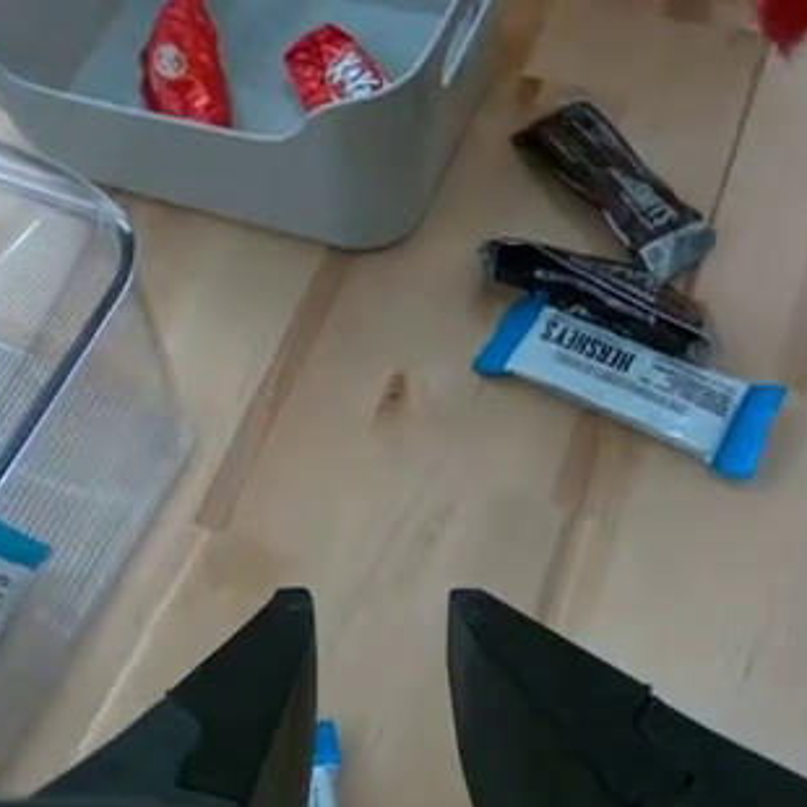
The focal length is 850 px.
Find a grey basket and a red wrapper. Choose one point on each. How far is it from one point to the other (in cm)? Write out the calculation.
Grey basket: at (326, 173), depth ≈ 27.7 cm
Red wrapper: at (337, 74), depth ≈ 33.4 cm
Gap across the image ≈ 6.0 cm
Depth gap = 33.4 - 27.7 = 5.7 cm
Total distance = sqrt(gap across the image^2 + depth gap^2) = sqrt(6.0^2 + 5.7^2) = 8.3 cm
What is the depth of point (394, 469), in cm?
28.5
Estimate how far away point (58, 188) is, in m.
0.229
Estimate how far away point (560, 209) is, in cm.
31.5
